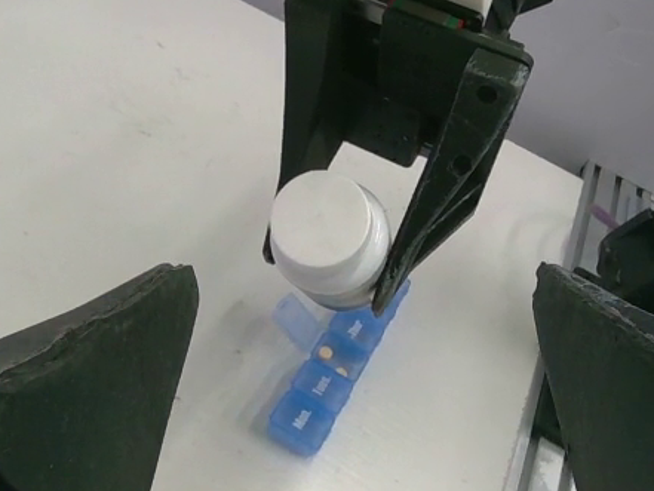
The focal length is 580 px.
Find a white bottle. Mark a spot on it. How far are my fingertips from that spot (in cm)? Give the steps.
Where the fingertips would meet: at (361, 276), depth ≈ 14.9 cm
White bottle: at (328, 221), depth ≈ 22.1 cm
Ahead = object depth - fingertip depth = 22.1 - 14.9 = 7.2 cm
Right of the fingertips ≈ -1.2 cm
Down from the fingertips ≈ -1.2 cm
Total distance = √(ahead² + right² + down²) = √(7.2² + (-1.2)² + (-1.2)²) = 7.4 cm
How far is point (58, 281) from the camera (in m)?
0.421
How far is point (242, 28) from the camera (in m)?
0.721
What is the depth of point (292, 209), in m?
0.223
